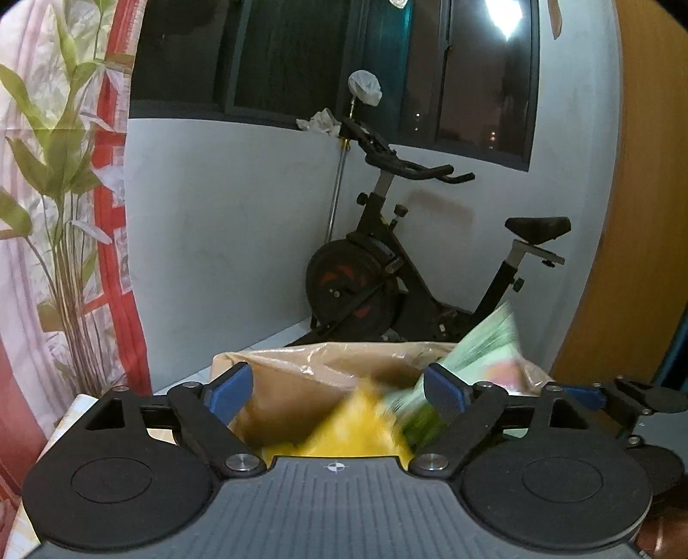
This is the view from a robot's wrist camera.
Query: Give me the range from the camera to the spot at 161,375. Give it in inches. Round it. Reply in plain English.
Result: Measured from the camera, the spot at 161,375 is 41 in away.
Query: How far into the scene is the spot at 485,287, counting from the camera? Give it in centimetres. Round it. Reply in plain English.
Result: From where the picture was taken, the spot at 485,287 is about 130 cm away.
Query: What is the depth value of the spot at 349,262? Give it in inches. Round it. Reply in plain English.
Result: The spot at 349,262 is at a depth of 54 in.
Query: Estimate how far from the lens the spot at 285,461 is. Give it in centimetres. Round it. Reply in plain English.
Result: Looking through the camera, the spot at 285,461 is about 6 cm away.
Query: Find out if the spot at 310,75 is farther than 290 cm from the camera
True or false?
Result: False
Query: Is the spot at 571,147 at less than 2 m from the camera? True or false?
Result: True
